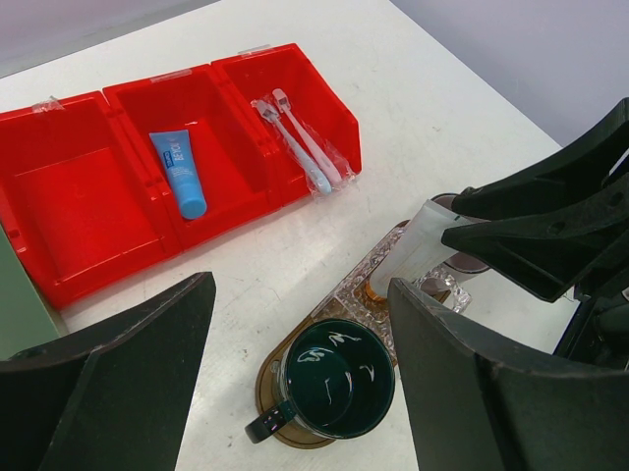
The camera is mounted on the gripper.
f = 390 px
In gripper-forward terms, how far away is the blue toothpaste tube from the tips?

about 27.0 cm

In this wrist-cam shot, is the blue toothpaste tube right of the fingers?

no

